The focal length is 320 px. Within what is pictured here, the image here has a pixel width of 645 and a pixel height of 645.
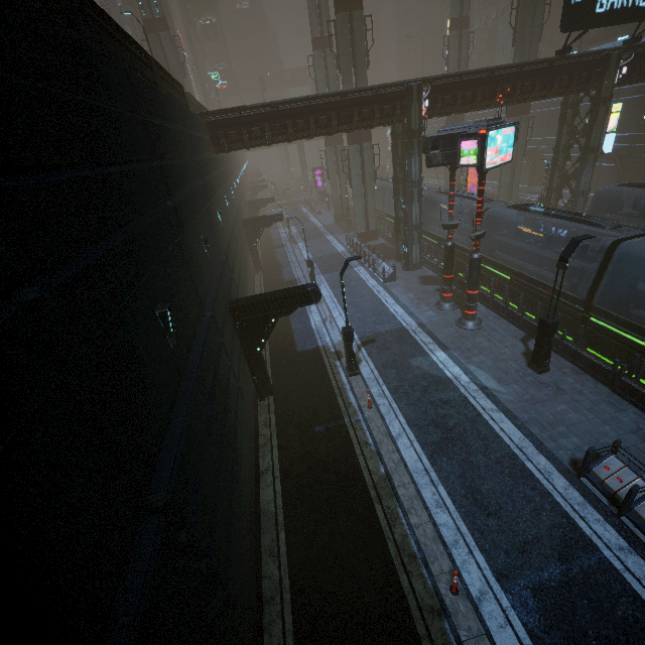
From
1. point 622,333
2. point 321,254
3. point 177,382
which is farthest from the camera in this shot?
point 321,254

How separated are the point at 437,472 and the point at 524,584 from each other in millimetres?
3301

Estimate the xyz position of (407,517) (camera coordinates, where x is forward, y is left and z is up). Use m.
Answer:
(9.48, -2.50, -5.73)

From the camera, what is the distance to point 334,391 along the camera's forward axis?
14.6 meters

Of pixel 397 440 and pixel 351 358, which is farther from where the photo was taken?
pixel 351 358

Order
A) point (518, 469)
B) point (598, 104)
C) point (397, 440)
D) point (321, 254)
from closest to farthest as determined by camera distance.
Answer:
point (518, 469), point (397, 440), point (598, 104), point (321, 254)

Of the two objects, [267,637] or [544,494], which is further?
[544,494]

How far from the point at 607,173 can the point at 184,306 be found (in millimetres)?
46841

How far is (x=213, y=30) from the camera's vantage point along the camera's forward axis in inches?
2950

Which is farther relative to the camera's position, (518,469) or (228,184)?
(228,184)

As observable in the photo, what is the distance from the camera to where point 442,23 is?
73.9 meters

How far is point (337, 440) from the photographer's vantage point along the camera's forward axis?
12.2 meters

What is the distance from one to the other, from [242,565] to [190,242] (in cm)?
882

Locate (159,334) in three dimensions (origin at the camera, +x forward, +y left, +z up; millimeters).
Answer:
(6023, 3040, -216)

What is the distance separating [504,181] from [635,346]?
2664 centimetres

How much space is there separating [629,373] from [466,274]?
10.9m

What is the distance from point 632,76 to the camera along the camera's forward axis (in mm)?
21359

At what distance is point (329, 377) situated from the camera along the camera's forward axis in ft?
51.0

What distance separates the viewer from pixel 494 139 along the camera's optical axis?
12.7 m

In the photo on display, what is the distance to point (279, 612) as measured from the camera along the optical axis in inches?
314

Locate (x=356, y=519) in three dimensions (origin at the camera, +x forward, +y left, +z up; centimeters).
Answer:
(962, -101, -588)

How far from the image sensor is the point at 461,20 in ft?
115

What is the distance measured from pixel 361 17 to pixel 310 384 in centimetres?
2874
